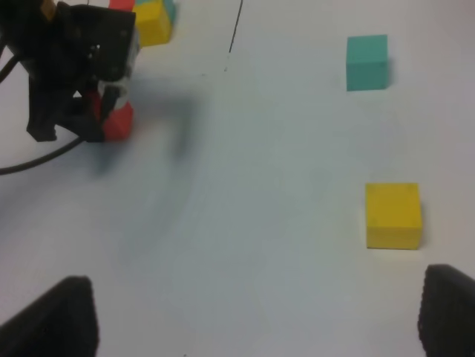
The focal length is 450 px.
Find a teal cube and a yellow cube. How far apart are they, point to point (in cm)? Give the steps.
Teal cube: pixel (367, 63), depth ≈ 43.4 cm
Yellow cube: pixel (393, 216), depth ≈ 33.5 cm
Difference across the image ≈ 13.7 cm
Depth difference = 43.4 - 33.5 = 9.9 cm
Total distance = √(difference across the image² + depth difference²) = √(13.7² + 9.9²) = 16.9 cm
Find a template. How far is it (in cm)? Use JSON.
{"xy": [152, 21], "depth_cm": 54.1}
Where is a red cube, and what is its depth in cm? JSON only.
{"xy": [118, 120], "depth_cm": 45.8}
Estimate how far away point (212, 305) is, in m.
0.352
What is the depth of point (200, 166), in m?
0.438
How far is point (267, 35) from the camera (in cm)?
54.4
